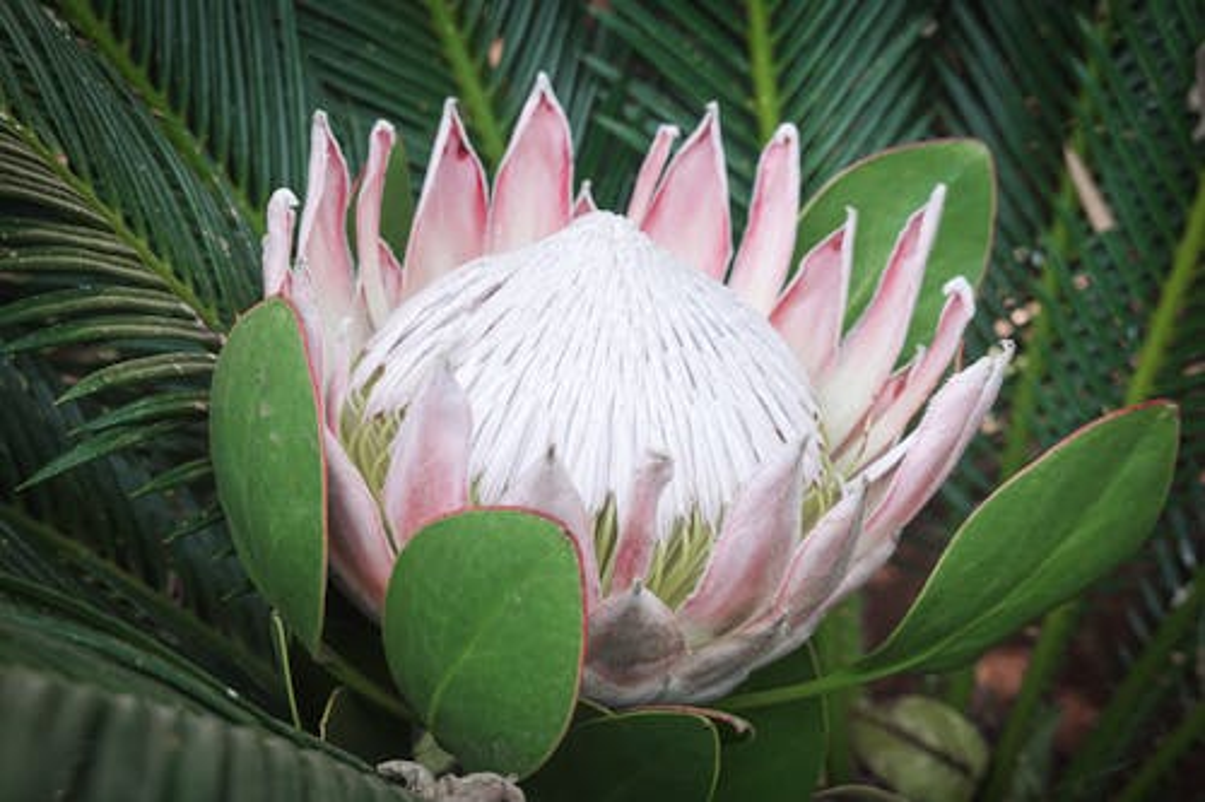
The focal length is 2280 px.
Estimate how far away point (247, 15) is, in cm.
69.9
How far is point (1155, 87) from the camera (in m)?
0.733
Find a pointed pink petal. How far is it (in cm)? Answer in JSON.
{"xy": [878, 328], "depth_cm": 60.5}
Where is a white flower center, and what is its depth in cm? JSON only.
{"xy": [598, 367], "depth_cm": 54.2}
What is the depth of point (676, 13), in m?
0.745
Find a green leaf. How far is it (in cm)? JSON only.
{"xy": [273, 463], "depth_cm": 49.5}
